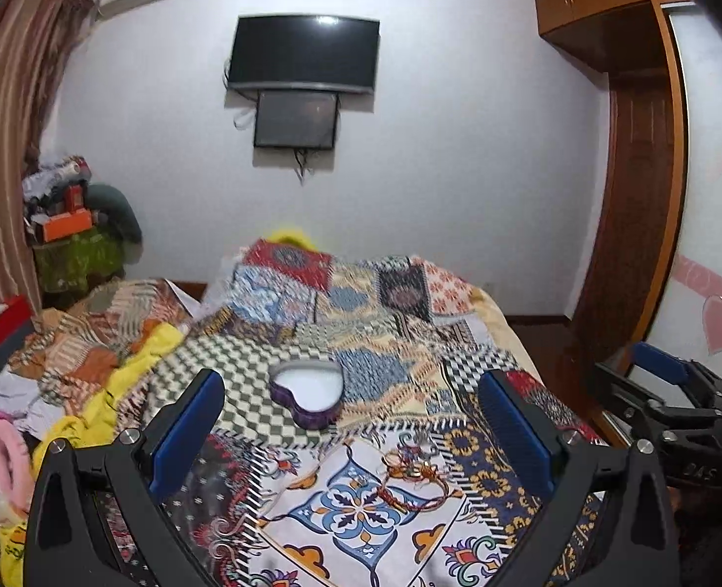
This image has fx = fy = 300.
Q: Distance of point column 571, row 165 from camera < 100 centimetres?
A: No.
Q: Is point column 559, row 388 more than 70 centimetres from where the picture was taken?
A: Yes.
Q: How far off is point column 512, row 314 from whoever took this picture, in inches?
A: About 78.0 inches.
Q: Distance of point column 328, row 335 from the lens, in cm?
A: About 58.1 centimetres.
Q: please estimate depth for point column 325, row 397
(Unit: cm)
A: About 35.6 centimetres.
